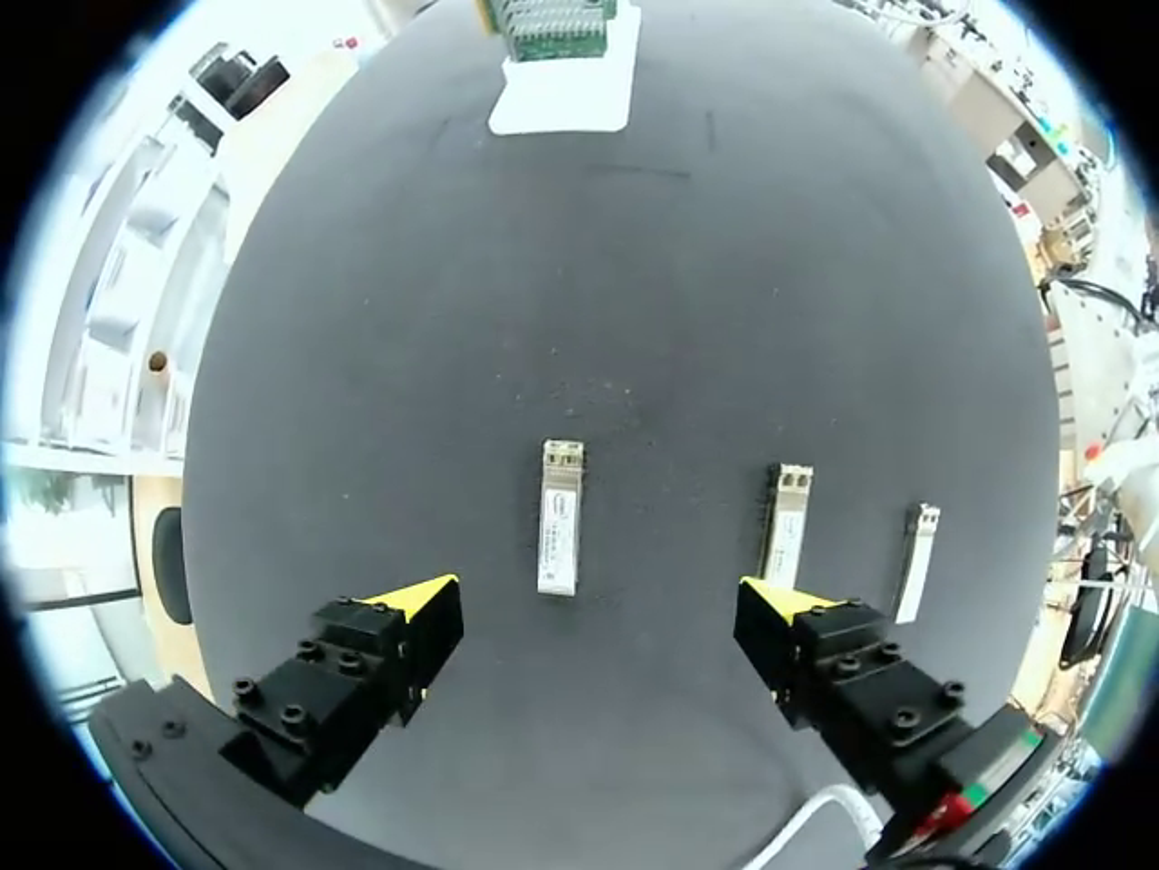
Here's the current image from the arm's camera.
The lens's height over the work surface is 14 cm.
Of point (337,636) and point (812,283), point (337,636) is higher.
